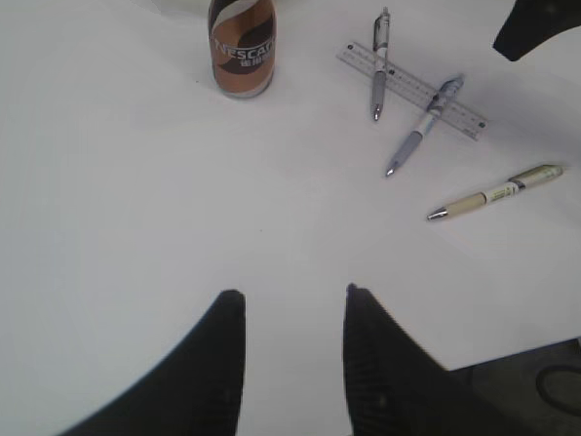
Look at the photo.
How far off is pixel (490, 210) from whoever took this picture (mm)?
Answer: 428 millimeters
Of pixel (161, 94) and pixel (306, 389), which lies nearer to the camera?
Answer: pixel (306, 389)
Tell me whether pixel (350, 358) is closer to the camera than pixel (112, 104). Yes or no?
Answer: yes
